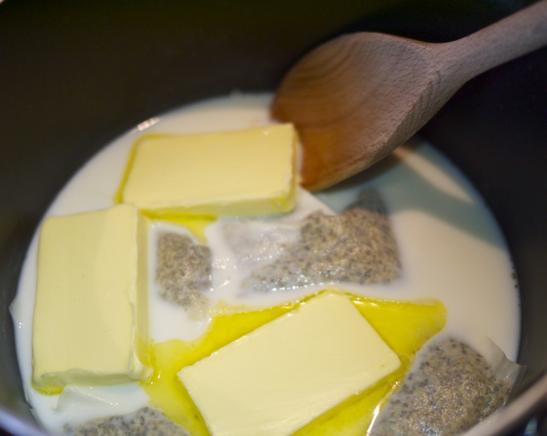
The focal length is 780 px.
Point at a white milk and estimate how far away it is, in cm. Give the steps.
Pixel: (416, 217)
Edge pixels: (22, 278), (497, 232)
Size in the image = sqrt((497 - 22)^2 + (278 - 232)^2) = 477 px
Real size: about 18.7 cm
Distance from the camera = focal length * real size / size in the image = 780 * 18.7 / 477 = 30.6 cm
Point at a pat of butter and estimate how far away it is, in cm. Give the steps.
Pixel: (91, 300)
Edge pixels: (81, 383), (104, 209)
Size in the image = sqrt((104 - 81)^2 + (383 - 209)^2) = 176 px
Real size: about 6.3 cm
Distance from the camera = focal length * real size / size in the image = 780 * 6.3 / 176 = 27.9 cm
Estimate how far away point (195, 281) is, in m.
0.291
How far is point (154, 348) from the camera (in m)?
0.282
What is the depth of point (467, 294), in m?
0.295
